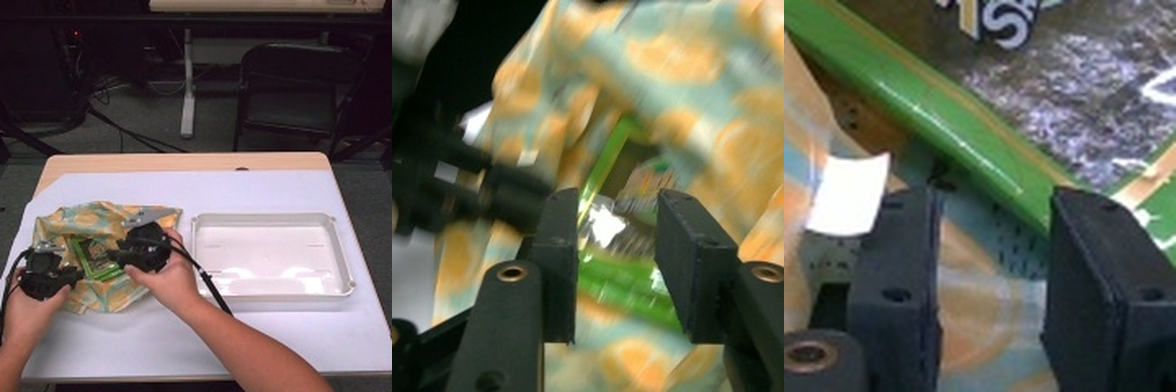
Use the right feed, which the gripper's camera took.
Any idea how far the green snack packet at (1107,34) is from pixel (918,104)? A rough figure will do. 4 centimeters
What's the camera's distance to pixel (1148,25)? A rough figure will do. 14 centimeters
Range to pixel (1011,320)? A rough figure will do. 11 centimeters
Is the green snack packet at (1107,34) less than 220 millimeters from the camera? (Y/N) Y
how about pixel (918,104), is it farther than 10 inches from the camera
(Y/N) N
